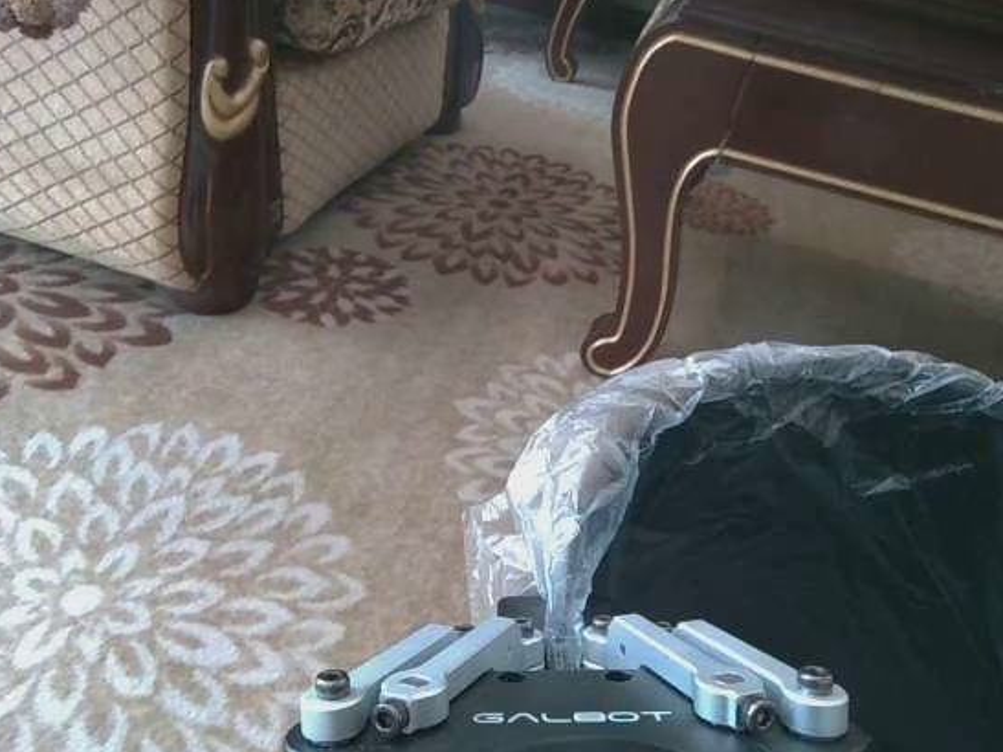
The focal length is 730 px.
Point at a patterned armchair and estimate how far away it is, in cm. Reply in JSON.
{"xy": [151, 140], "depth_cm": 75.1}
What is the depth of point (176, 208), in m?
0.79
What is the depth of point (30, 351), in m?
0.81
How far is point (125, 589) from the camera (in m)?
0.61
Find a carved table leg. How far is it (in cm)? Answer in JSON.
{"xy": [681, 88], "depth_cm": 72.5}
